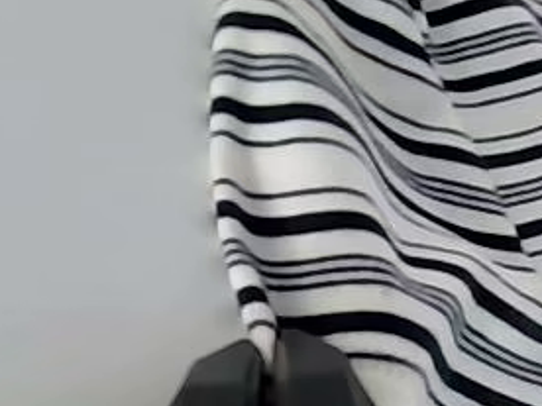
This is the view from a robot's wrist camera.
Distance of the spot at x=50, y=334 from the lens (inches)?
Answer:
around 3.4 in
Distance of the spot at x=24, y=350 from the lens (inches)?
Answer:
around 3.3 in
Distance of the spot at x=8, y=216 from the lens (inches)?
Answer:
around 3.6 in
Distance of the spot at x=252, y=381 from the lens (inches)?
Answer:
around 3.1 in
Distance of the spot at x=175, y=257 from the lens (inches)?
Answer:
around 4.0 in
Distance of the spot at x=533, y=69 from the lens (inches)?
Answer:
around 6.4 in
